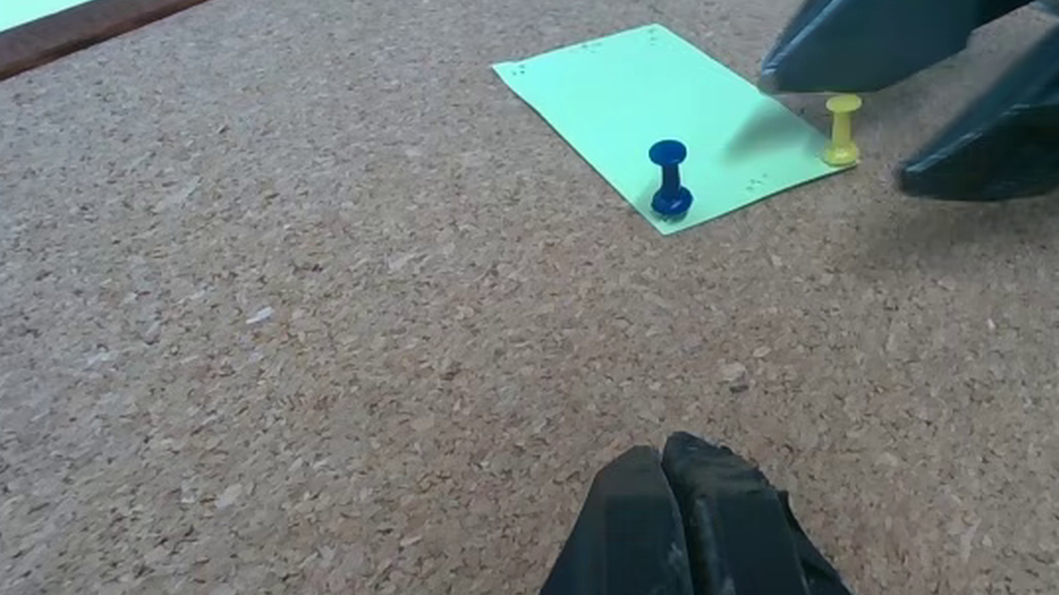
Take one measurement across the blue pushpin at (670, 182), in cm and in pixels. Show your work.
True size ≈ 1.4 cm
Edge pixels: (669, 140), (672, 217)
Apparent size = √((672 − 669)² + (217 − 140)²) = 77 px
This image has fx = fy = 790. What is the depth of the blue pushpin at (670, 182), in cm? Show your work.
Depth = focal length × true size ÷ apparent size = 790 × 1.4 ÷ 77 = 14.4 cm
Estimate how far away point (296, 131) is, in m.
0.166
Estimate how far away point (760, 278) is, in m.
0.138
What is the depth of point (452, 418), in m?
0.115
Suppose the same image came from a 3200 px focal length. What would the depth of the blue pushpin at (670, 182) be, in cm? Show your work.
Depth = focal length × true size ÷ apparent size = 3200 × 1.4 ÷ 77 = 58.2 cm
